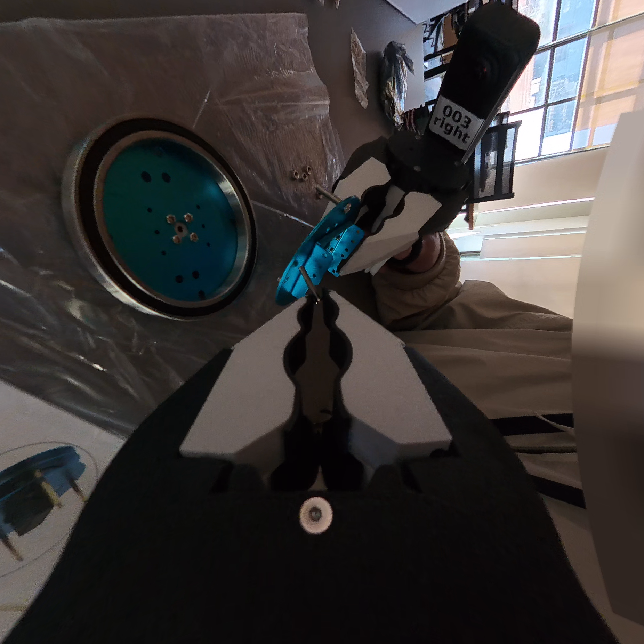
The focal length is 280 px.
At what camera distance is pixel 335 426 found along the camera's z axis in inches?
11.04

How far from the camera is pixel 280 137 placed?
0.22 metres

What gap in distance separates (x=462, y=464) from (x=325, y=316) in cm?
8.4

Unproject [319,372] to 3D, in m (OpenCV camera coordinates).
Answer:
(-0.003, 0.052, 0.289)

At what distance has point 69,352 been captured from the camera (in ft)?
0.38

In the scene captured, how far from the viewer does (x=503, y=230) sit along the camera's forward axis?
482.2 cm

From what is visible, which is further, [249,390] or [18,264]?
[18,264]

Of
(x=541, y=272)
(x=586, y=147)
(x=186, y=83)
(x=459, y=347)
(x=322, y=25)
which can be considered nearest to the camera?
(x=186, y=83)

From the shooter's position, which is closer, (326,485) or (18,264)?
(18,264)

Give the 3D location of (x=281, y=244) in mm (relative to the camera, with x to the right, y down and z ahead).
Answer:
(-32, -62, 226)

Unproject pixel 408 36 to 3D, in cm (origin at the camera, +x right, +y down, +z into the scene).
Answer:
(14.8, -48.3, 47.4)

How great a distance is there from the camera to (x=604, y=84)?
409.3cm

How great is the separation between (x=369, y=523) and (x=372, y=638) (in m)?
0.01

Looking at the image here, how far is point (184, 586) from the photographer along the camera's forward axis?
4.2 cm

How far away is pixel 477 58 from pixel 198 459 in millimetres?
259

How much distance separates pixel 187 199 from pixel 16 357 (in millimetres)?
99

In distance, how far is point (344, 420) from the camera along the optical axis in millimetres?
72

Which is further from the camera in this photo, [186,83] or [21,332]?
[186,83]

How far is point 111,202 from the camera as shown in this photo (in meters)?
0.12

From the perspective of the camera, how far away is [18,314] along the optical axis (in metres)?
0.10

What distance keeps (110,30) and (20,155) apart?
71 mm

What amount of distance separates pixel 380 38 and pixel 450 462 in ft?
1.68

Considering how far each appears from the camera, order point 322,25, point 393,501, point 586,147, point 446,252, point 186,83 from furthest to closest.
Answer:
point 586,147, point 446,252, point 322,25, point 186,83, point 393,501
